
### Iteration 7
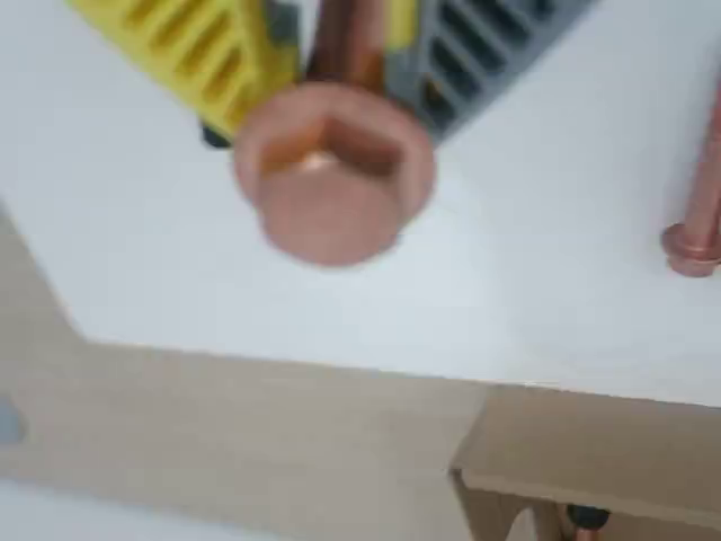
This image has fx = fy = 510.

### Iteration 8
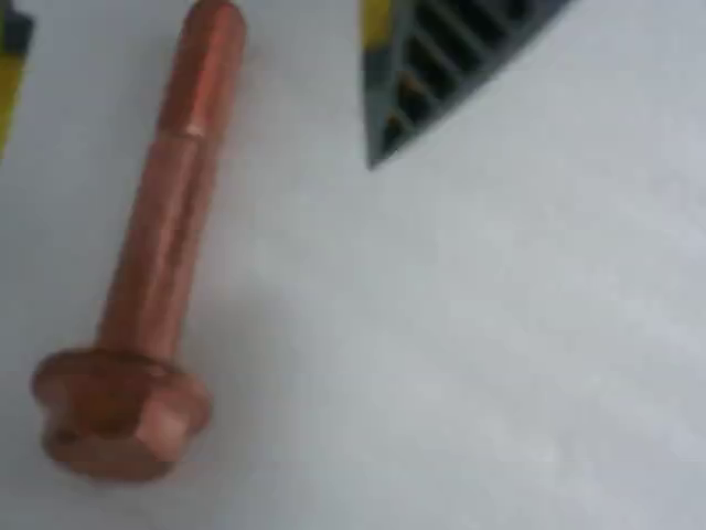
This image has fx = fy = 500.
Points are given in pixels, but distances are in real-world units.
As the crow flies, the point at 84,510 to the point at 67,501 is 7 mm.
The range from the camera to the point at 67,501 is 191 mm.
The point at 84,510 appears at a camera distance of 193 mm.
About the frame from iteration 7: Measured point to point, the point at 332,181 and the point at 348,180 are 3 mm apart.
